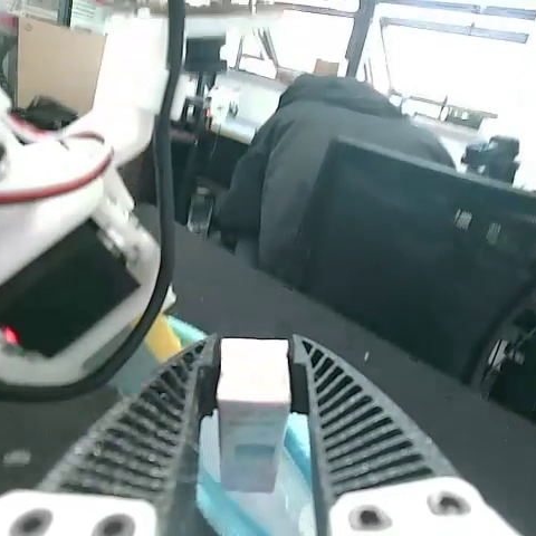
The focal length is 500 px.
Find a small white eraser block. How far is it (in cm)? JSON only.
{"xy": [254, 382], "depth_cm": 12.1}
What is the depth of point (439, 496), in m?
0.078
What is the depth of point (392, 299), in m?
0.740
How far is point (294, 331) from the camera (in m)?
0.492
